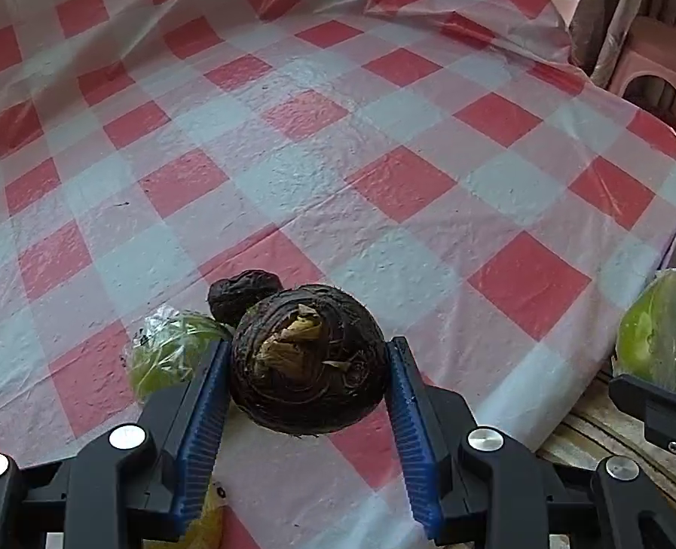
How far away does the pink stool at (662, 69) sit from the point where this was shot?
89.7 centimeters.

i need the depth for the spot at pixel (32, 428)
21.6 centimeters.

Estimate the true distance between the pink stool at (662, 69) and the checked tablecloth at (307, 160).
112.2 centimeters.

